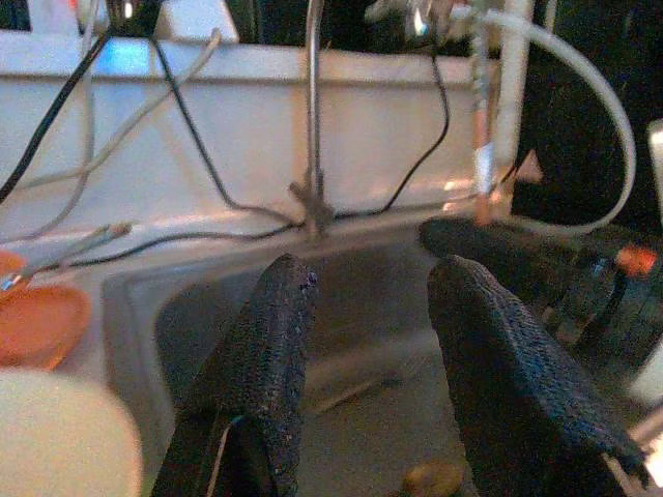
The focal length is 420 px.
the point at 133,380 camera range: 11.5 inches.
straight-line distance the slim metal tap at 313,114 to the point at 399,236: 8.0 inches.
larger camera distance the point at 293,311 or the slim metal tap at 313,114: The slim metal tap at 313,114.
